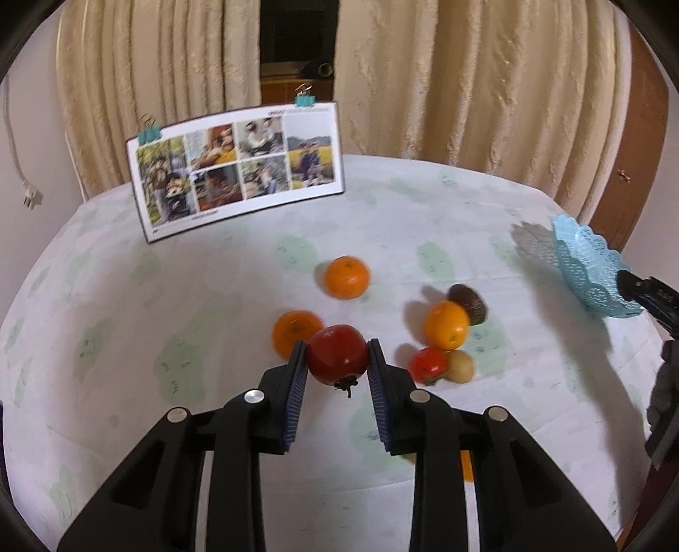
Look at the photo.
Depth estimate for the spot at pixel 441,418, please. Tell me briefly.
About 6.4 centimeters from the camera.
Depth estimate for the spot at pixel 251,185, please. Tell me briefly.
About 31.7 centimeters from the camera.
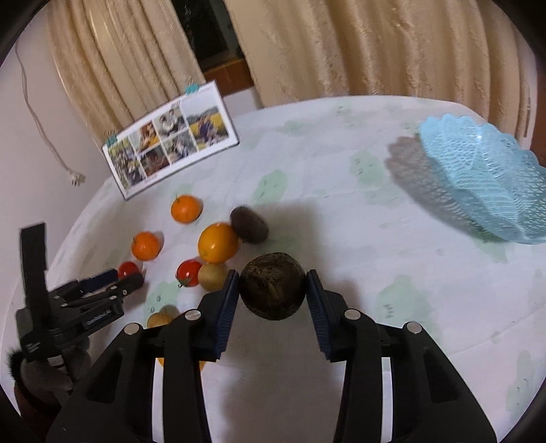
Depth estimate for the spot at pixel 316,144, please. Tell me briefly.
About 30.6 centimeters from the camera.
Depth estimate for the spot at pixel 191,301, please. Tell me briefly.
About 17.7 centimeters from the camera.
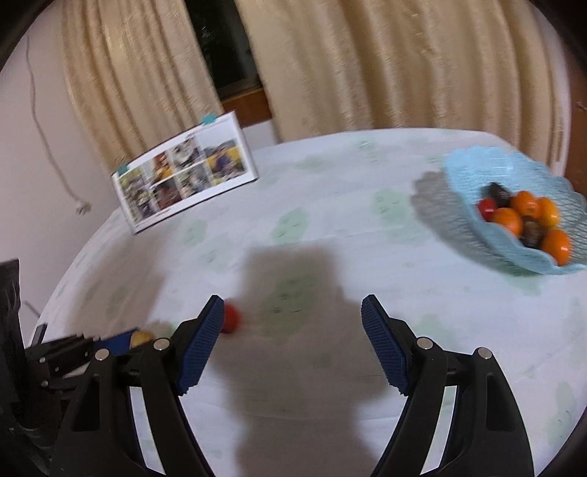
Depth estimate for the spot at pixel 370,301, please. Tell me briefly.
About 10.3 centimeters from the camera.
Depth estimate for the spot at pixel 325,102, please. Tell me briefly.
About 56.6 centimeters from the camera.
